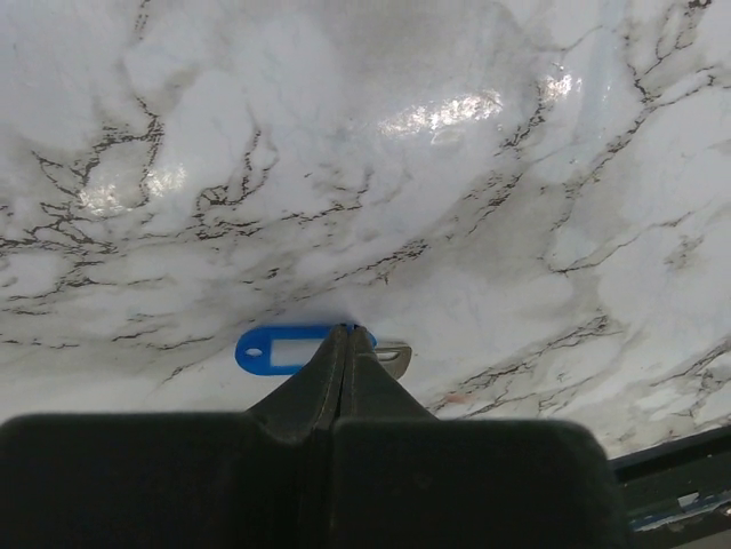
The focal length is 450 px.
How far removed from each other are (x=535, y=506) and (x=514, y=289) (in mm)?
141

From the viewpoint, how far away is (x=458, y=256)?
0.15m

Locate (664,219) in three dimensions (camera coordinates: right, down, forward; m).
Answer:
(0.107, -0.022, 0.160)

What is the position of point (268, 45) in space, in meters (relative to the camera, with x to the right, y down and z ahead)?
(-0.023, -0.055, 0.104)

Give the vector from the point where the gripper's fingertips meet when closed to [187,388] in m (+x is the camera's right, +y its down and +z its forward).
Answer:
(-0.057, 0.019, 0.007)

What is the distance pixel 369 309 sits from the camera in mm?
154

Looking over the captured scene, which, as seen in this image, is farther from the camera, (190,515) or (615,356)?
(615,356)

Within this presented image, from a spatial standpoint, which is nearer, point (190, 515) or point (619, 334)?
point (190, 515)

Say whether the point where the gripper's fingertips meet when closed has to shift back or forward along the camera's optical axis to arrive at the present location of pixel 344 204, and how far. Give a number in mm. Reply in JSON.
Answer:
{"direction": "back", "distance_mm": 19}

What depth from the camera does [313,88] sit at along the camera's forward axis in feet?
0.36

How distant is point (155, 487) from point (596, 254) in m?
0.17

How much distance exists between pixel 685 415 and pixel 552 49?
227 millimetres

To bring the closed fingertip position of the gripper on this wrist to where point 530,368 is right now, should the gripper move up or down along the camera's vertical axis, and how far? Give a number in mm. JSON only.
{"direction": "down", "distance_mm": 19}

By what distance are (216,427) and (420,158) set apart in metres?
0.11

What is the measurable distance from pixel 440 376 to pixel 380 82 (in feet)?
0.38

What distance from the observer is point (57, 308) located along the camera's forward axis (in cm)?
12.9

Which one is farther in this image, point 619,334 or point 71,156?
point 619,334

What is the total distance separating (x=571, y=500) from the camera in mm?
30

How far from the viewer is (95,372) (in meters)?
0.14

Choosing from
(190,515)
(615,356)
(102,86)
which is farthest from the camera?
(615,356)

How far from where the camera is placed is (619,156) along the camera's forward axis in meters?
0.14

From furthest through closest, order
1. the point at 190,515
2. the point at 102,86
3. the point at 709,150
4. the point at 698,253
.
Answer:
the point at 698,253, the point at 709,150, the point at 102,86, the point at 190,515

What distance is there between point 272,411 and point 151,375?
9.0 centimetres

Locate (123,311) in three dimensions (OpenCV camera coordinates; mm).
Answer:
(-74, 10, 134)

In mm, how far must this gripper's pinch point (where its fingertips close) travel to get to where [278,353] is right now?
26

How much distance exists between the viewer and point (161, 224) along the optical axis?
0.12 m

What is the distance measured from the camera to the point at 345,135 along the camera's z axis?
0.12 m
